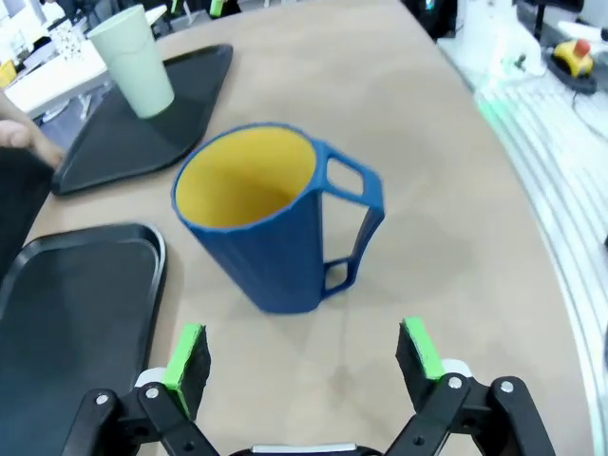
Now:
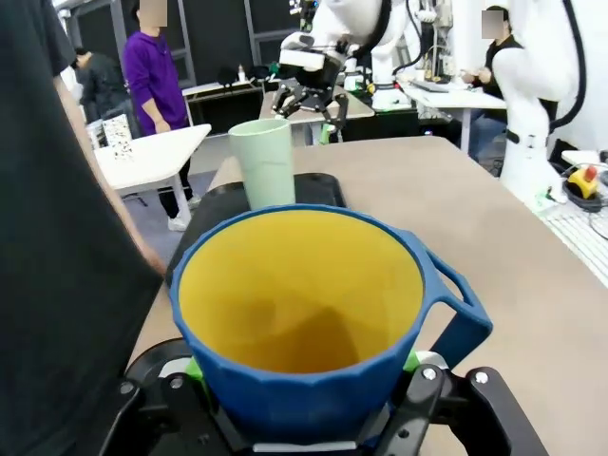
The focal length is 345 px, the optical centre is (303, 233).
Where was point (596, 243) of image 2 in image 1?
[574, 129]
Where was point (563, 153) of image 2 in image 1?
[559, 23]
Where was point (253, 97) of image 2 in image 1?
out of view
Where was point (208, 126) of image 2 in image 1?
[163, 8]
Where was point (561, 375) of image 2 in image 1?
[376, 313]
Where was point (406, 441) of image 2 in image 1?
on the gripper
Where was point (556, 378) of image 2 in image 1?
[364, 315]
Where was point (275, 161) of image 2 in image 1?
[128, 50]
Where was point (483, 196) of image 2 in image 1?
[397, 56]
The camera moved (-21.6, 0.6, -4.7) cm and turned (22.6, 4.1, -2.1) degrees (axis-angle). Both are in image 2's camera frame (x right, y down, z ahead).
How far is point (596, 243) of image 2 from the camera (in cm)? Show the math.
Same point in image 1: (574, 129)
Lens distortion: too large to triangulate
Depth by eye ≈ 61.4 cm
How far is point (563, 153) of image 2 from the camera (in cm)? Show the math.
Same point in image 1: (559, 23)
Lens distortion: too large to triangulate
Depth by eye ≈ 99.4 cm
